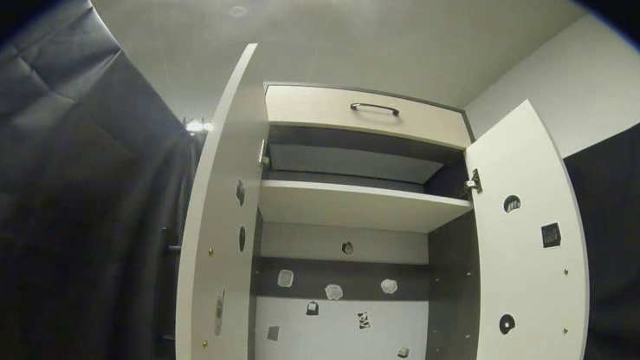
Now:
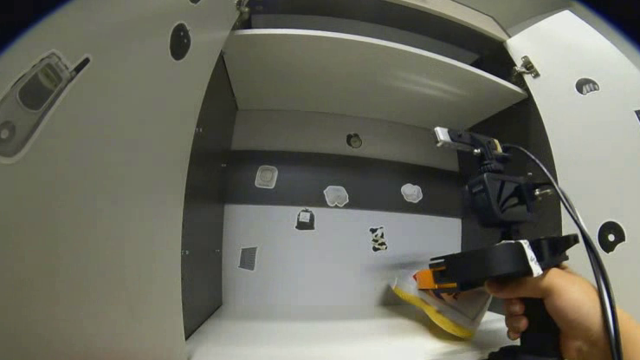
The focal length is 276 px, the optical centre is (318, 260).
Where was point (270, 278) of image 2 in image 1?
[288, 347]
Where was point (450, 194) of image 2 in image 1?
[422, 283]
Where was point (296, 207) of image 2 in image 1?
[306, 300]
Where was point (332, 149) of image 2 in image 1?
[332, 256]
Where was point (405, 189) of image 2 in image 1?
[384, 283]
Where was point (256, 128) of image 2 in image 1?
[277, 239]
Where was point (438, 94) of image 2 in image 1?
[406, 214]
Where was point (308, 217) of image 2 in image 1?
[314, 306]
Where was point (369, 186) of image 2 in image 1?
[358, 283]
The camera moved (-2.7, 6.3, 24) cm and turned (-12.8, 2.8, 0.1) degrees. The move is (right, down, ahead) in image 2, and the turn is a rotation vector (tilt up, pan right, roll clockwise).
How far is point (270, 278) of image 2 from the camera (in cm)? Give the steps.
In image 1: (288, 347)
Lens distortion: too large to triangulate
Depth ≈ 50.2 cm
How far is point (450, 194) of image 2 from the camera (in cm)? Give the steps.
In image 1: (422, 283)
Lens distortion: too large to triangulate
Depth ≈ 53.8 cm
